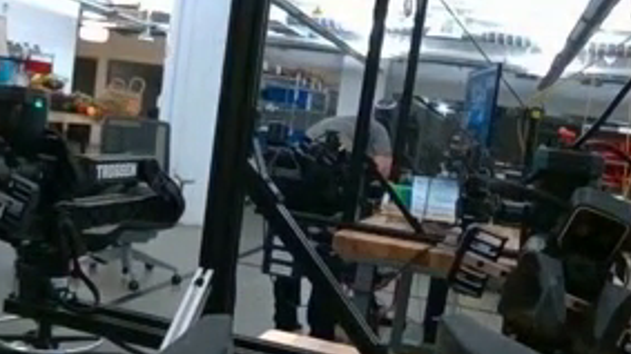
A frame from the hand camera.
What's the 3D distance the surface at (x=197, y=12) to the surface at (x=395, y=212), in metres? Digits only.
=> 2.77
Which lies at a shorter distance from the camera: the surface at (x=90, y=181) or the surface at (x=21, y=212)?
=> surface at (x=21, y=212)
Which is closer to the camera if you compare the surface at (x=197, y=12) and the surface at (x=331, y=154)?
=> surface at (x=331, y=154)
